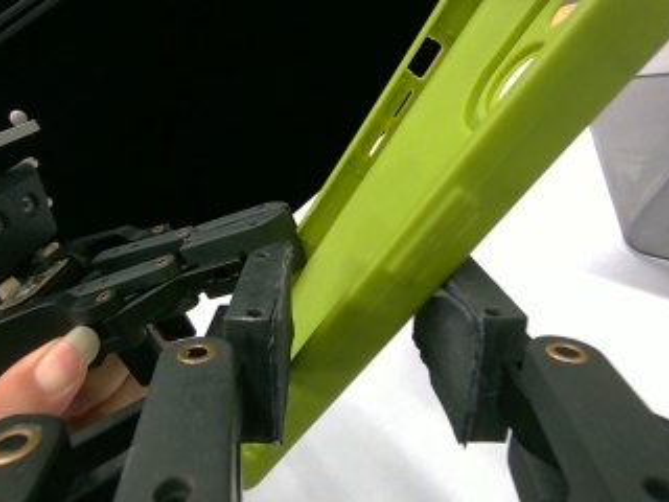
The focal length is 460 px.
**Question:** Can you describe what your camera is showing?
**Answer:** A green plastic piece with cutouts is held at a slant near black gripper jaws, with a person's fingers at the left and a white surface below.

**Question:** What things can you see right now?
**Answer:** I can see a green plastic piece, black gripper jaws, a person's fingers, a grey container and a white surface.

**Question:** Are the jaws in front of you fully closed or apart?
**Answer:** They are apart.

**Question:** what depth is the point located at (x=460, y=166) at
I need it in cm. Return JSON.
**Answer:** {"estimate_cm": 8.2}

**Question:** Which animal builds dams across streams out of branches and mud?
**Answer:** The beaver

